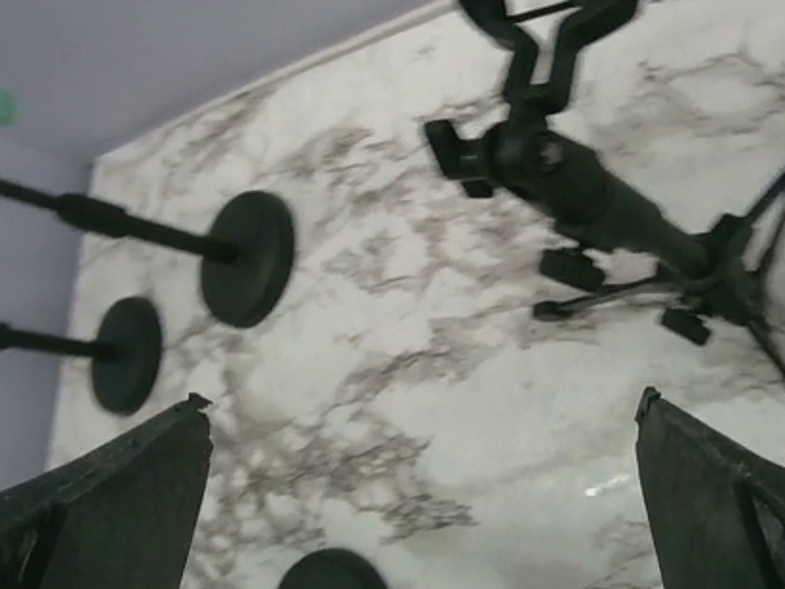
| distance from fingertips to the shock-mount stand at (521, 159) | 7.4 cm |
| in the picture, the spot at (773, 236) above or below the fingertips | above |
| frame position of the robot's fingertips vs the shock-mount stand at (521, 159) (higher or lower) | lower |
